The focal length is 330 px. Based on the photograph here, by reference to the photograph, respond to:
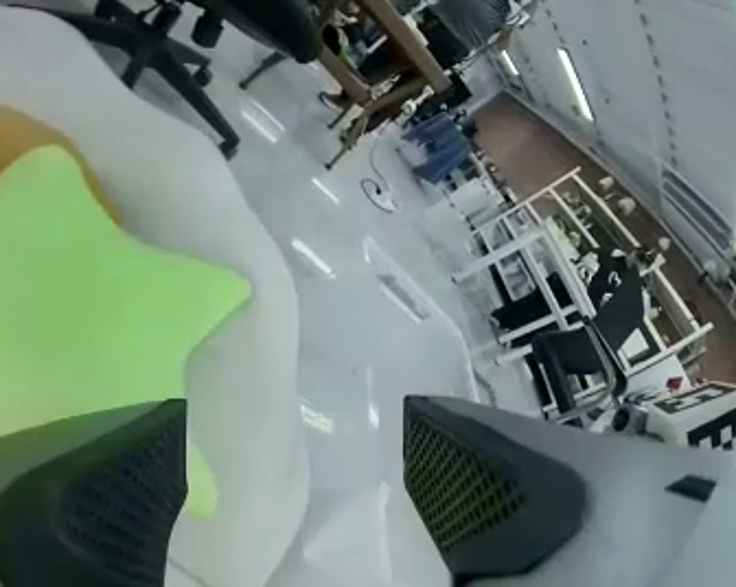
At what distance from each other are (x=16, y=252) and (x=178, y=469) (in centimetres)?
18.3

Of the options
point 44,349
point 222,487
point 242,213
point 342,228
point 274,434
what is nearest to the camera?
point 44,349

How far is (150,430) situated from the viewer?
0.067m

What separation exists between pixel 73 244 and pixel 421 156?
379.7 centimetres

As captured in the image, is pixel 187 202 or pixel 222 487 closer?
pixel 222 487

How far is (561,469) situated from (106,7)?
1.208 metres

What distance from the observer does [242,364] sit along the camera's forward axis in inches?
13.04

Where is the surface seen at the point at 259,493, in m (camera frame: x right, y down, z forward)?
(-0.097, 0.199, 0.294)

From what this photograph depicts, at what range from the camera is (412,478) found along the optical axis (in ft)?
0.323

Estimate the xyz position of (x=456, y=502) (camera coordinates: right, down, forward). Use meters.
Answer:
(0.023, 0.052, 0.078)

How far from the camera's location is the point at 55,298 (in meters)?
0.151

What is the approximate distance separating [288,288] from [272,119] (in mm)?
1145

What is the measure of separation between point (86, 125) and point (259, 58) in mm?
1659

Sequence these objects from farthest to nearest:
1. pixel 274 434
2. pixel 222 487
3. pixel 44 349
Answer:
pixel 274 434 → pixel 222 487 → pixel 44 349

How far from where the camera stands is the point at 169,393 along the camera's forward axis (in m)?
0.217

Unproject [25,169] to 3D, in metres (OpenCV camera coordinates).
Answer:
(-0.266, -0.089, 0.162)

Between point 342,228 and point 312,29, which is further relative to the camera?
point 342,228

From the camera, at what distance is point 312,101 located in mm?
1822

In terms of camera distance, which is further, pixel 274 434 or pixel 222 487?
pixel 274 434

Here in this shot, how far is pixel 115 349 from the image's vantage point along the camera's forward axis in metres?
0.180

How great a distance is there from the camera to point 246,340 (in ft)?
1.126

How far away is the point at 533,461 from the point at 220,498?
0.299m

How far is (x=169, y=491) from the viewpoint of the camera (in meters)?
0.077
